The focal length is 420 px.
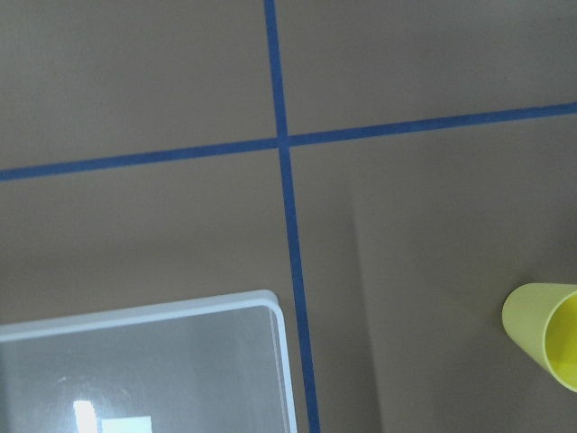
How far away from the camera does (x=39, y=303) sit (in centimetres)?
38.0

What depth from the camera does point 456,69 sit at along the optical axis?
0.377 metres

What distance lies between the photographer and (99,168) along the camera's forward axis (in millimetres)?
380

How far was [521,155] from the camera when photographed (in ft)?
1.233

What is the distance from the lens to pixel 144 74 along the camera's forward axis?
14.95 inches

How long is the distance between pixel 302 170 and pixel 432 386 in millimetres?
226

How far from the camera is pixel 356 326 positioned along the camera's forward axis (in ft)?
1.235

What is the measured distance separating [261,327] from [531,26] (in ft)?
1.194

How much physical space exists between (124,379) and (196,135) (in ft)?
0.751

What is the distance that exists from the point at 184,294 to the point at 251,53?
22.6 centimetres

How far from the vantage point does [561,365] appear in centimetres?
33.1

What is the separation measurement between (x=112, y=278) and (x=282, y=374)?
0.578ft

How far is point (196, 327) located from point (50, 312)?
13.4 centimetres

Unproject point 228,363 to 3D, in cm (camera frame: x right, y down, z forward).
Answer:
(-5.4, 12.9, 37.7)

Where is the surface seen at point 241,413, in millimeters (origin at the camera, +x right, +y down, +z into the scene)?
(-43, 175, 376)

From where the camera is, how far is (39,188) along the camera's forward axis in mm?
381

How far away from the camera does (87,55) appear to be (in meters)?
0.380

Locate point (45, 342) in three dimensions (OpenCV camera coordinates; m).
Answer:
(-0.221, 0.112, 0.379)
